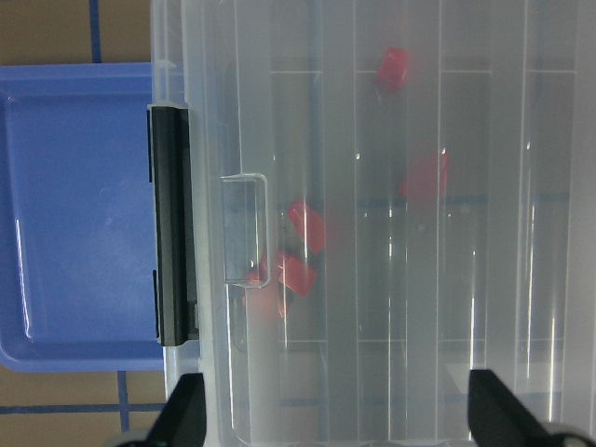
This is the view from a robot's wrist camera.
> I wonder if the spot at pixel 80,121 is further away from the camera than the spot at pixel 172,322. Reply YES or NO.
YES
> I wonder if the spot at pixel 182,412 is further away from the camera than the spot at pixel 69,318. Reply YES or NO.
NO
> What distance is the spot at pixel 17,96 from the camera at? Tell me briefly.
0.466 m.
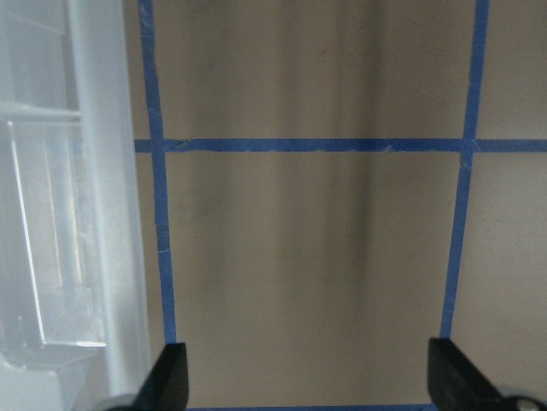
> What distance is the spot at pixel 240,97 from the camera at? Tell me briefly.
0.290 m.
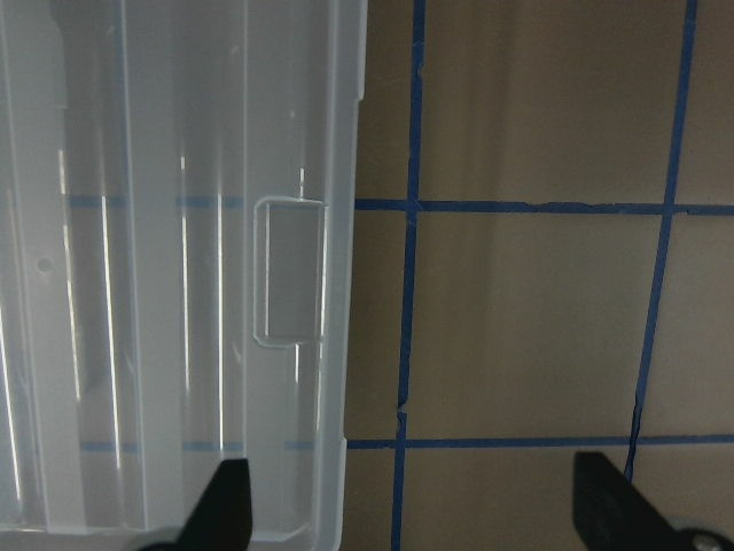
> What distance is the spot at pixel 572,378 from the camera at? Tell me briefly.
0.524 m.
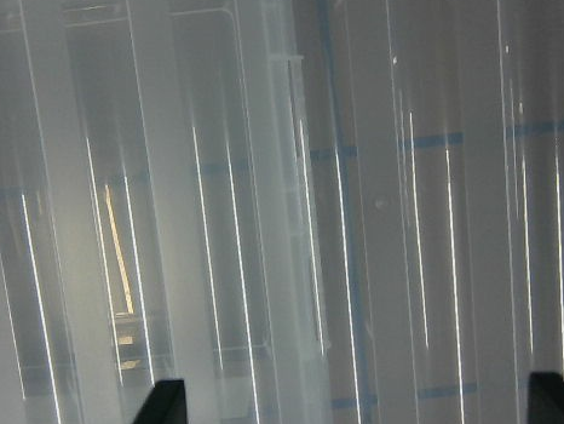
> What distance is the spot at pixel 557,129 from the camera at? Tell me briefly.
0.330 m.
